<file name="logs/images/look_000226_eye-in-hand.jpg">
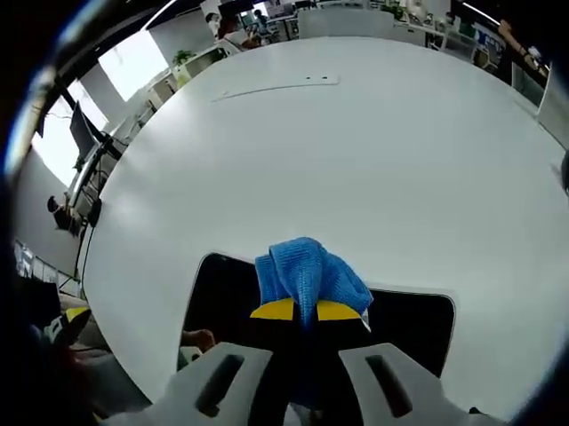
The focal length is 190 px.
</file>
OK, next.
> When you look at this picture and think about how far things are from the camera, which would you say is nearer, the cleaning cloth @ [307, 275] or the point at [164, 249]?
cleaning cloth @ [307, 275]
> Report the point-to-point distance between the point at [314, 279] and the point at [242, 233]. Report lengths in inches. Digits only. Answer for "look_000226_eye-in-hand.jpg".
3.9
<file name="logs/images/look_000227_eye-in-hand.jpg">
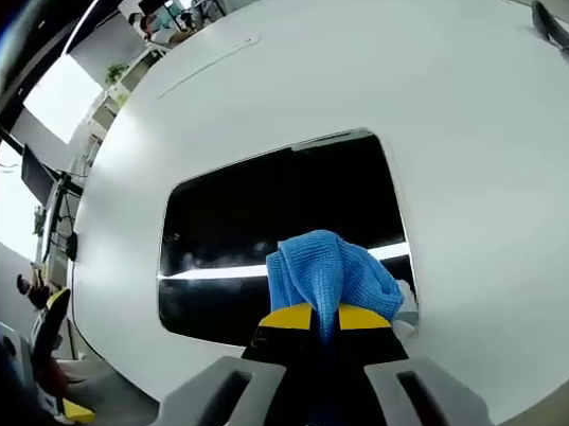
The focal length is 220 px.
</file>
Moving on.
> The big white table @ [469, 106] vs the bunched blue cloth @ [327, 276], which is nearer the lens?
bunched blue cloth
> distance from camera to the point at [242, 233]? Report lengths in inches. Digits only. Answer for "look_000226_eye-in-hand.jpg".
6.8
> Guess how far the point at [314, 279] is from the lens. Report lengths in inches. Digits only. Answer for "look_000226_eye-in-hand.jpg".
3.9
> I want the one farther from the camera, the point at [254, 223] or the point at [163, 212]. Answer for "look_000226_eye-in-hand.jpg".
point at [163, 212]
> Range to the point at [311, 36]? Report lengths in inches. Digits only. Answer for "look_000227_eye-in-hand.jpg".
10.9
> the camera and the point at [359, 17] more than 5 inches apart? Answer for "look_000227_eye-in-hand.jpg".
Yes.
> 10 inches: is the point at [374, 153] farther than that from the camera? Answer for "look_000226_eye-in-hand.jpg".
No.
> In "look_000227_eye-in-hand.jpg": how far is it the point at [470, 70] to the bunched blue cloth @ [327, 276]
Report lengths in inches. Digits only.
10.6
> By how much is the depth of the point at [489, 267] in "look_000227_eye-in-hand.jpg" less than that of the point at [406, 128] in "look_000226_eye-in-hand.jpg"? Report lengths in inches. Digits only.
3.8
